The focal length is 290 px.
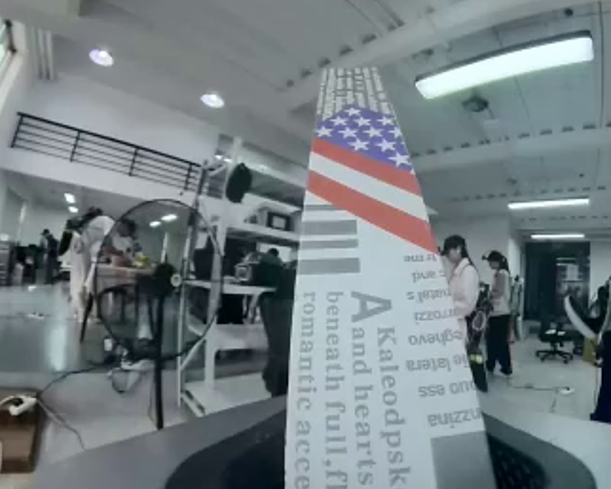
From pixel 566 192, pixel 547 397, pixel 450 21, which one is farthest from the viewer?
pixel 566 192

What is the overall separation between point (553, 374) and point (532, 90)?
3.642 metres

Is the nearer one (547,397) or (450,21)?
(450,21)

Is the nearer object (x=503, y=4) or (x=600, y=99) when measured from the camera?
(x=503, y=4)

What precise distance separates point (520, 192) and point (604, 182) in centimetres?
141.0

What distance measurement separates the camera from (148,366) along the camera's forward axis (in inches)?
81.38

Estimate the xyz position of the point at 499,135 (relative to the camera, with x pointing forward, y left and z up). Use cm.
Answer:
(264.8, -214.7, 128.3)

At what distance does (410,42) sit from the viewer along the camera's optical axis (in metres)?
1.589

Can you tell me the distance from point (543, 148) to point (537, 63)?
1.736 m

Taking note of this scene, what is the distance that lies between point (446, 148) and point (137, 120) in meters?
7.321

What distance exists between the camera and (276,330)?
1.888 m

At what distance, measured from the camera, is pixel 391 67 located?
6.912 feet

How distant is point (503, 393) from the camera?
2.426 m

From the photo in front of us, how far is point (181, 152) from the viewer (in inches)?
300.74

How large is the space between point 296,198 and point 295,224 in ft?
1.141

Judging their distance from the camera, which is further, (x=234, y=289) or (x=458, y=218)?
(x=458, y=218)

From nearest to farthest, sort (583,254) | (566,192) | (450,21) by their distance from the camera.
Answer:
(450,21) → (566,192) → (583,254)

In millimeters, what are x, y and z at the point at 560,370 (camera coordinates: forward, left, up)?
(2863, -3550, -1875)

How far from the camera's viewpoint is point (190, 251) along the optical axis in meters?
2.318

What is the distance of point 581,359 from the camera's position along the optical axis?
321.2cm

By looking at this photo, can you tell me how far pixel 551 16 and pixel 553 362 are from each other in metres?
4.698

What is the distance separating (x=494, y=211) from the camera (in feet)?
14.355

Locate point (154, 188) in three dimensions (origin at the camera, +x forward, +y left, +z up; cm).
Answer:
(730.9, 392.9, 142.0)
